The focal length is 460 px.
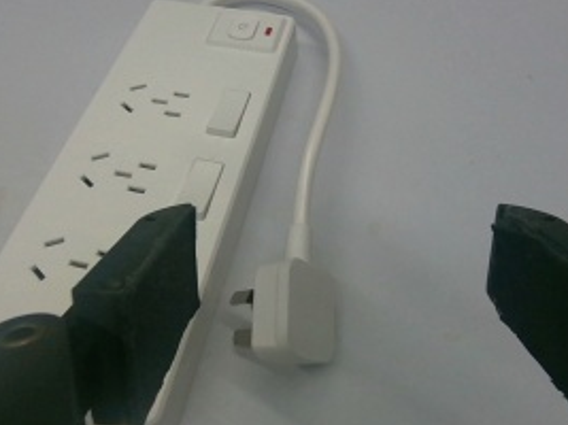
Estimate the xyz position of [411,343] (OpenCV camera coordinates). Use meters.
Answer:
(0.053, 0.054, 0.189)

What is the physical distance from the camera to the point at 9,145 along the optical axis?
249 millimetres

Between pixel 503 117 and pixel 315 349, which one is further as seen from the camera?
pixel 503 117

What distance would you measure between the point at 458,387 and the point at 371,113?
0.469 feet

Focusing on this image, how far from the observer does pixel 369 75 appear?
26.4 cm

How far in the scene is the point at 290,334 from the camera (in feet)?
0.517

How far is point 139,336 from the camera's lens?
72mm

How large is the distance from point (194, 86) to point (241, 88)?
0.92 inches

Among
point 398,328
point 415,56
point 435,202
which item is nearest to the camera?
point 398,328

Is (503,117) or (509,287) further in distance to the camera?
(503,117)

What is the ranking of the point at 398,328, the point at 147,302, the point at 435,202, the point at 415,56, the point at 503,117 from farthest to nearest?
1. the point at 415,56
2. the point at 503,117
3. the point at 435,202
4. the point at 398,328
5. the point at 147,302

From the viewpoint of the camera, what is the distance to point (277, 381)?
184 millimetres

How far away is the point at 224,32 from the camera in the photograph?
9.72 inches

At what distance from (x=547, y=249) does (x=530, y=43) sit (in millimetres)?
243

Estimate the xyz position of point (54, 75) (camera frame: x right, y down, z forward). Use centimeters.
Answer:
(-13.4, -8.1, 27.4)

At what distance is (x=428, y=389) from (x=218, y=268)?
3.79 inches

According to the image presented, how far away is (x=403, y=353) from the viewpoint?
18.7 centimetres

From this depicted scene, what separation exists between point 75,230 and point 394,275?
0.448 ft

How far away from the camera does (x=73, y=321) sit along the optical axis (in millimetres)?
70

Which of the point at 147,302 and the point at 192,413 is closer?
the point at 147,302

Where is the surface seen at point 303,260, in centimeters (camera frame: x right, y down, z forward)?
(0.8, 1.9, 18.1)

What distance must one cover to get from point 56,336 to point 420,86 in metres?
0.238

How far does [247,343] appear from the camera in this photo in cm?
18.5
